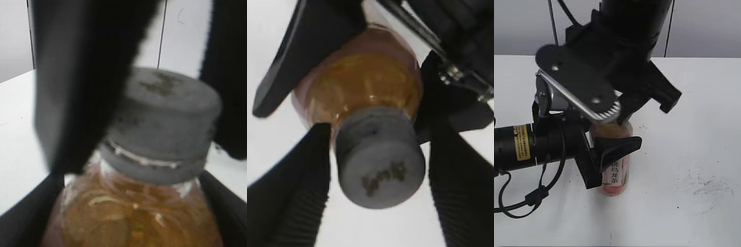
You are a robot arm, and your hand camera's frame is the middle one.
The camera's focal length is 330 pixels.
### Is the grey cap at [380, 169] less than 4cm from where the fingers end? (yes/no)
Yes

